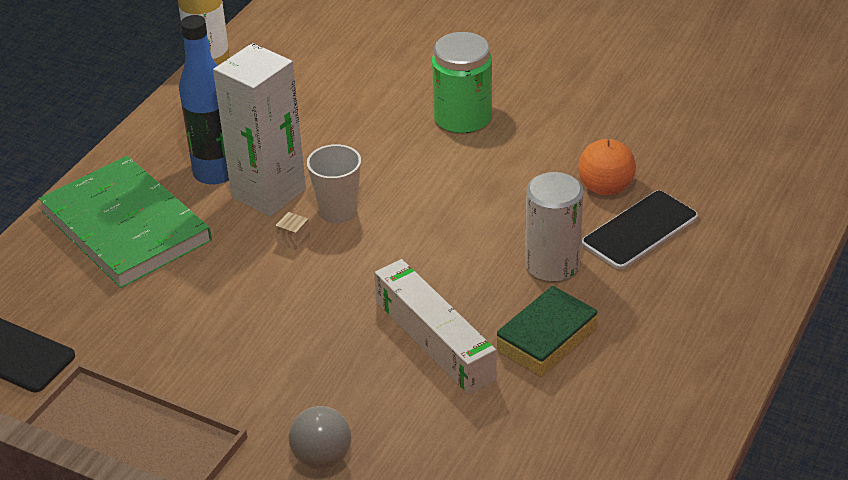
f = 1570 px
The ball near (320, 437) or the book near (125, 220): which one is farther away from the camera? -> The book.
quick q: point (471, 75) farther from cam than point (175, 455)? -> Yep.
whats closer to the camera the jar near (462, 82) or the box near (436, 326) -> The box.
